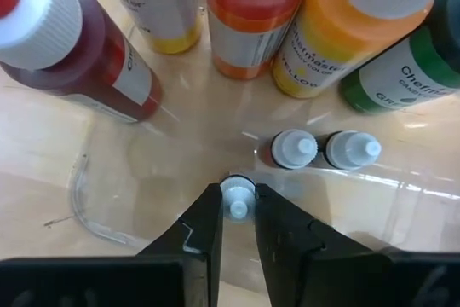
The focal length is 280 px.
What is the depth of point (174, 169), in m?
0.16
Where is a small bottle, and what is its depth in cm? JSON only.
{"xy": [349, 148], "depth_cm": 11.6}
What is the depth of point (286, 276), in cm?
7.3
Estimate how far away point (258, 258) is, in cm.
15.7
